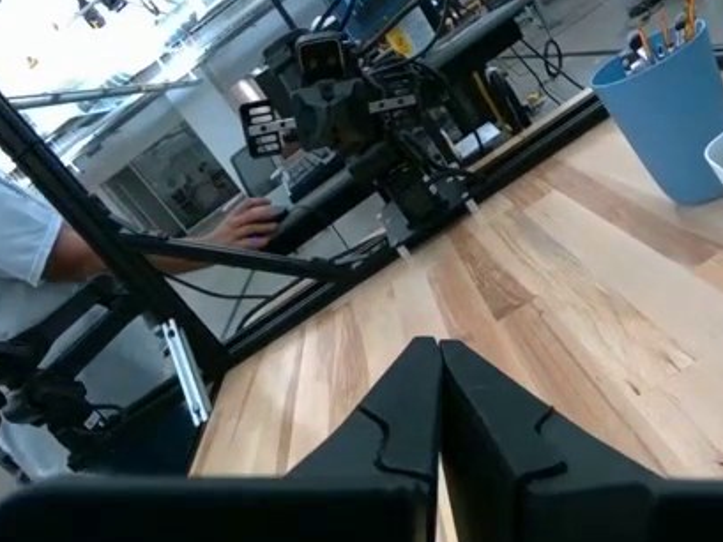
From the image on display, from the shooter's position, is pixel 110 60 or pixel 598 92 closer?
pixel 598 92

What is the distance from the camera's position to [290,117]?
0.64 m

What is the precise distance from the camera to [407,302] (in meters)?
0.64

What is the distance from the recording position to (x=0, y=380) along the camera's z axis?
0.80m

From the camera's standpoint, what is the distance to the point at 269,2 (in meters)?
4.63

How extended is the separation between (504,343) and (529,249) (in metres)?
0.14

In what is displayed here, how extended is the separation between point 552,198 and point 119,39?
463.9 cm

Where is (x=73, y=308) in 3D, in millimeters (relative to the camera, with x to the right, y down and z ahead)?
(-436, 56, 889)

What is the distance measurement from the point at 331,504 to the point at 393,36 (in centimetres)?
147.7

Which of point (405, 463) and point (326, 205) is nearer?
point (405, 463)

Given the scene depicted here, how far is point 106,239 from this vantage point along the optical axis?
0.75 meters

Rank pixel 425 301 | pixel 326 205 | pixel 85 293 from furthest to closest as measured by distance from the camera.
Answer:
1. pixel 326 205
2. pixel 85 293
3. pixel 425 301

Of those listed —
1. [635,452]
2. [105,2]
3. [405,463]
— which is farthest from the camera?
[105,2]

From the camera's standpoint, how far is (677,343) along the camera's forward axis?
0.34 m

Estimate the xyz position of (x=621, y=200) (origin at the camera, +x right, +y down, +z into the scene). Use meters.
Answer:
(0.243, -0.066, 0.525)

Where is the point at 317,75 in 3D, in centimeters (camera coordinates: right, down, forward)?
(-4.5, -20.5, 59.9)

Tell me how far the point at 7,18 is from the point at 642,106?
16.155ft

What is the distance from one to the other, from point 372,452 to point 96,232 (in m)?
0.77

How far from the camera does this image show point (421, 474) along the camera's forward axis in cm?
6.0

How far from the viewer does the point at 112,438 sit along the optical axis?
2.803 ft

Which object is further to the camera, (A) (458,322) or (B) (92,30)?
(B) (92,30)

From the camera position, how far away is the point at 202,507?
1.42 inches

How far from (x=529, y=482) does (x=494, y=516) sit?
1.4cm
